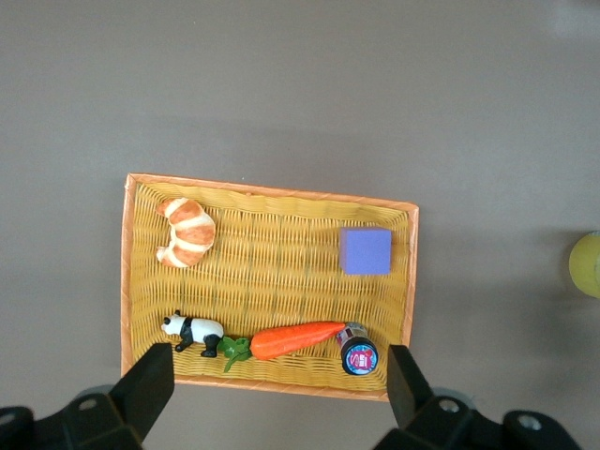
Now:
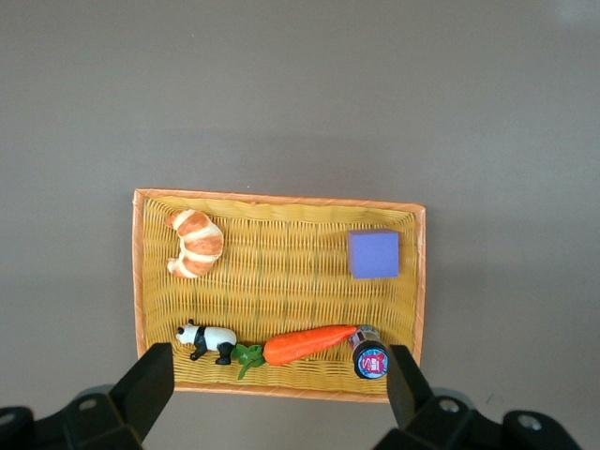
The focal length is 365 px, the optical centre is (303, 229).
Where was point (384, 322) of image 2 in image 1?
[373, 320]
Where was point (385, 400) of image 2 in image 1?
[373, 398]
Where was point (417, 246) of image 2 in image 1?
[409, 244]
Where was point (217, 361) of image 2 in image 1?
[202, 353]
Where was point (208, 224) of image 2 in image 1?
[201, 213]
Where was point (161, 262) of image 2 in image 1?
[150, 251]
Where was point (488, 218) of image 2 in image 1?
[478, 222]
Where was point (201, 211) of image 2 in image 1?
[194, 200]
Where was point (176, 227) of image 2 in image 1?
[168, 215]
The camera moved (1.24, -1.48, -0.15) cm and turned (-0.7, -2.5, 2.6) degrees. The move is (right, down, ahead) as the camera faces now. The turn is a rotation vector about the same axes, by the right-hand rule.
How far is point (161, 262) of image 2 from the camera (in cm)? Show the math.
In image 1: (150, 251)
Lens distortion: small
Corrected for the turn = (150, 251) rotated by (0.7, 2.5, -2.6) degrees = (170, 253)
Disparity in x = 170 - 161 = 9 px, too small to triangulate
Estimated depth: about 53.2 cm
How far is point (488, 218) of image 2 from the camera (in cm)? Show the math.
In image 1: (478, 222)
Lens distortion: small
Corrected for the turn = (478, 222) rotated by (0.7, 2.5, -2.6) degrees = (497, 209)
Disparity in x = 497 - 488 = 9 px, too small to triangulate
Estimated depth: about 55.1 cm
